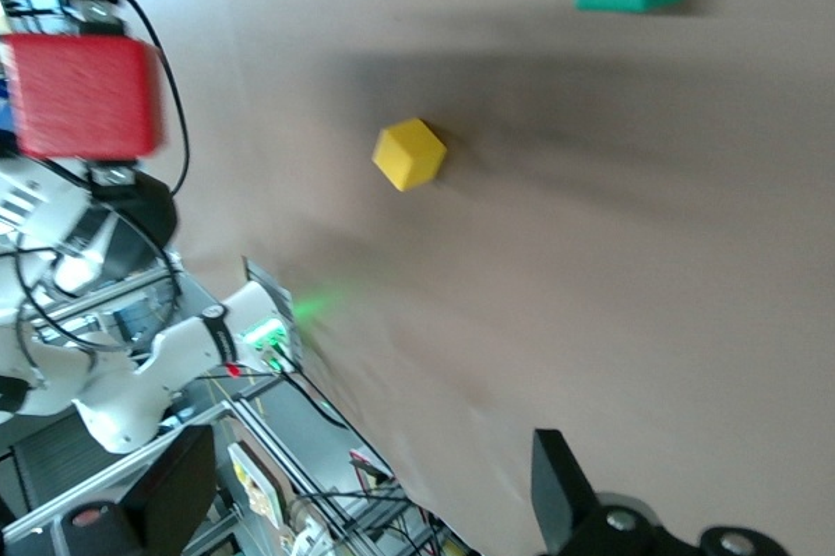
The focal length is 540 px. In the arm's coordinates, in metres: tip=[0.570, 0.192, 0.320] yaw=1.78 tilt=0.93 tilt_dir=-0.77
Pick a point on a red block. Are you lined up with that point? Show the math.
Red block: pixel (81, 97)
Spot straight below the gripper: (765, 151)
Gap right in the image ≈ -0.167 m
Gap up in the image ≈ 0.071 m
Image right, in the arm's axes = (cos(yaw), sin(yaw)) = (cos(1.78), sin(1.78)) = (-0.208, 0.978)
Image up, in the arm's axes = (-sin(yaw), cos(yaw)) = (-0.978, -0.208)
Move = gap right * image right + gap up * image up = -0.167 * (-0.208, 0.978) + 0.071 * (-0.978, -0.208) = (-0.035, -0.178) m
Target = tip + move = (0.570, 0.192) + (-0.035, -0.178) = (0.535, 0.014) m
Length of the move = sqrt((-0.035)^2 + (-0.178)^2) = 0.181 m
Lined up (within 0.02 m)? 0.181 >= 0.02, so no
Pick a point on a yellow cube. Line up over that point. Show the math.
Yellow cube: pixel (408, 152)
Spot straight below the gripper: (765, 151)
Gap right in the image ≈ -0.286 m
Gap up in the image ≈ -0.076 m
Image right, in the arm's axes = (cos(yaw), sin(yaw)) = (cos(1.78), sin(1.78)) = (-0.208, 0.978)
Image up, in the arm's axes = (-sin(yaw), cos(yaw)) = (-0.978, -0.208)
Move = gap right * image right + gap up * image up = -0.286 * (-0.208, 0.978) + (-0.076) * (-0.978, -0.208) = (0.134, -0.264) m
Target = tip + move = (0.570, 0.192) + (0.134, -0.264) = (0.704, -0.072) m
Length of the move = sqrt(0.134^2 + (-0.264)^2) = 0.296 m
Already lined up (within 0.02 m)? 0.296 >= 0.02, so no
